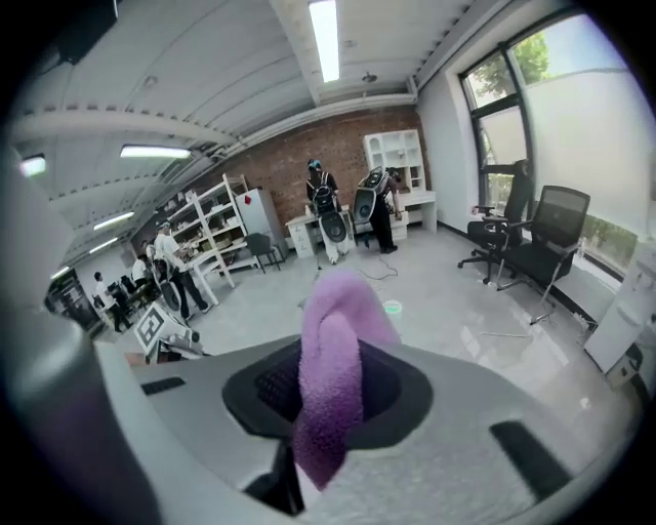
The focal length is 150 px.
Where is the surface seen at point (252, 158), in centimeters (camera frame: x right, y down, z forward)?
(-169.2, -216.6, 279.5)

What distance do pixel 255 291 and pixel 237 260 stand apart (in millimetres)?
1619

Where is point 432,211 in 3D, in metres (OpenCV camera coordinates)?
(1.887, -0.859, 2.495)

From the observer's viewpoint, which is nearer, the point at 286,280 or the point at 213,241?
the point at 286,280

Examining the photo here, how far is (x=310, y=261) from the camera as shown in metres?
2.79

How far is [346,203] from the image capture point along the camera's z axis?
3080 mm

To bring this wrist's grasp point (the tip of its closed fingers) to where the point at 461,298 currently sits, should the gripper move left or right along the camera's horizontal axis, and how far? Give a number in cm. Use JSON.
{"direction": "right", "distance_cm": 121.9}

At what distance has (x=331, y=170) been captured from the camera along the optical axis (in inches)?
111.58

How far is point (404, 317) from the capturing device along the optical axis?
3.941ft

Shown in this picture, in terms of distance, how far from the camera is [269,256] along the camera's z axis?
3.05 meters

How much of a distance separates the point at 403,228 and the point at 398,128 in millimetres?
2016

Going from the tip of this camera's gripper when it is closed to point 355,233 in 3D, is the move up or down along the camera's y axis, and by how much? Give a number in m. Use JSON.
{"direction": "up", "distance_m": 0.529}

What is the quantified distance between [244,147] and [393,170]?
9.459 feet

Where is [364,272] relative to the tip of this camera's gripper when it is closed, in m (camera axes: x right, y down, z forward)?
(0.458, 0.137, 1.901)

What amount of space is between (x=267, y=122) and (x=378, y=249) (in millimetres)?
3449

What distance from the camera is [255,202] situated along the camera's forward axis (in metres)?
2.61

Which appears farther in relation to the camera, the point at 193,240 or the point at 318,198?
the point at 193,240

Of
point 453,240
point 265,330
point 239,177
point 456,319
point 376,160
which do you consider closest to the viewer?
point 456,319

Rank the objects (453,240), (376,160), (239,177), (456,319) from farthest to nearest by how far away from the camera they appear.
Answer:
(239,177) > (376,160) > (453,240) > (456,319)

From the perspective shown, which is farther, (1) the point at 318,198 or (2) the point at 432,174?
(2) the point at 432,174

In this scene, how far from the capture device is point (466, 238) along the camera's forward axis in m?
2.03

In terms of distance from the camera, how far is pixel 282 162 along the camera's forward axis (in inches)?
111.00

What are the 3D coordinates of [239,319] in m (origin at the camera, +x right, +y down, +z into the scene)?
(-1.163, 0.786, 1.721)

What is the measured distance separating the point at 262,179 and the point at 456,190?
373.3 cm

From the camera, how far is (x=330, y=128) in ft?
8.12

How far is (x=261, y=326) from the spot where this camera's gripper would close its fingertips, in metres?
1.77

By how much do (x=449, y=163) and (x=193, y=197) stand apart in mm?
5020
